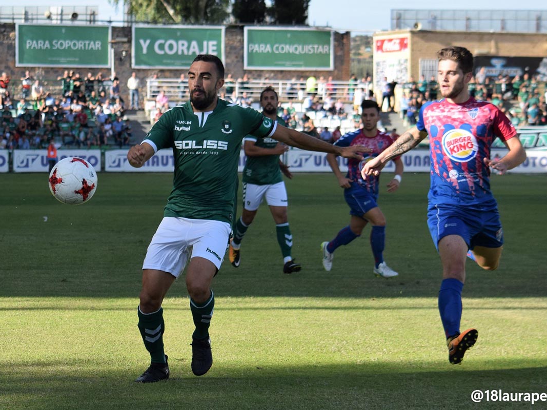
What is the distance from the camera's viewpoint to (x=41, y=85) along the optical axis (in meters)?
46.7

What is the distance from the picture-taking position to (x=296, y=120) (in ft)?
132

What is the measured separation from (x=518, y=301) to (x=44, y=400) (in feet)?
17.9

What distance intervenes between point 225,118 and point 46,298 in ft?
12.1

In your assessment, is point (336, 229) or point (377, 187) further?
point (336, 229)

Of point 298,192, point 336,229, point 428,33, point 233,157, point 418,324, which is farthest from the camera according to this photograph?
point 428,33

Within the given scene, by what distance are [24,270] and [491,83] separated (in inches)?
1596

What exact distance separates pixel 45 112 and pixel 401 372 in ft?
108

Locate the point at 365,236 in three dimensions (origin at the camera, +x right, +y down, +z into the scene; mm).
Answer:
(1688, 567, 15124)

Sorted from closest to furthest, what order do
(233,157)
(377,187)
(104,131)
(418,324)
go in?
(233,157)
(418,324)
(377,187)
(104,131)

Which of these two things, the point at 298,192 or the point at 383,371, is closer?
the point at 383,371

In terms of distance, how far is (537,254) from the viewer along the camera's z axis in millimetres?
12403

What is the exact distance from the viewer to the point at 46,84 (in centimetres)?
4749

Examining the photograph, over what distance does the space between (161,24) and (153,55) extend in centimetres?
189

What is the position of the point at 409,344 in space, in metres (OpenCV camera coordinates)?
(1.11, 1.14, 6.76)

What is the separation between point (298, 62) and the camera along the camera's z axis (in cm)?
5096

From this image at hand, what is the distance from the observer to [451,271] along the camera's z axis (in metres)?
5.77

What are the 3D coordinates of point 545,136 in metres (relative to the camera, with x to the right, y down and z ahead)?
(12.08, -3.04, 36.78)

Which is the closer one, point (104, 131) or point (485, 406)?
point (485, 406)

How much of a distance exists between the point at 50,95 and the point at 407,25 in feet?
87.8

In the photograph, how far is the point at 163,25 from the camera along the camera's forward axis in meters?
48.9

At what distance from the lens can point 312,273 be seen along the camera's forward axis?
10632 mm

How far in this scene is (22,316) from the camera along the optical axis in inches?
300
